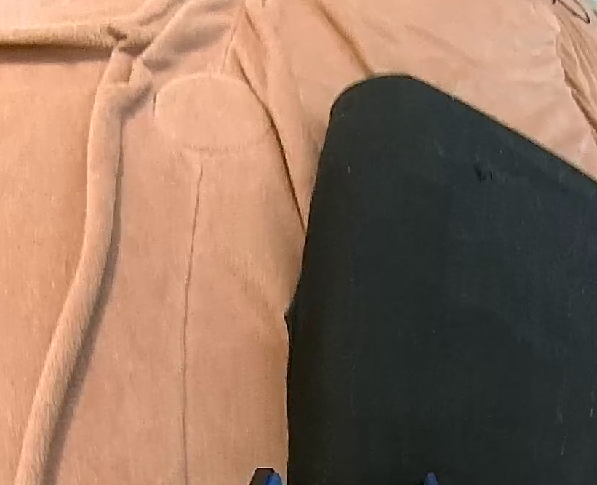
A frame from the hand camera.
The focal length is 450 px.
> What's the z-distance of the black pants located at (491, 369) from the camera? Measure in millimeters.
137 mm.
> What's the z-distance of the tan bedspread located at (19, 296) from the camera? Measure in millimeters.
128 mm.
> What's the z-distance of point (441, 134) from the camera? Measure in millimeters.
178 mm.
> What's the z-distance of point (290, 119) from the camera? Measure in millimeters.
205 mm.
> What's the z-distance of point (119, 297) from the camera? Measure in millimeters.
142 mm.
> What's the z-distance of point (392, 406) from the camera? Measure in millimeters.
119 mm.
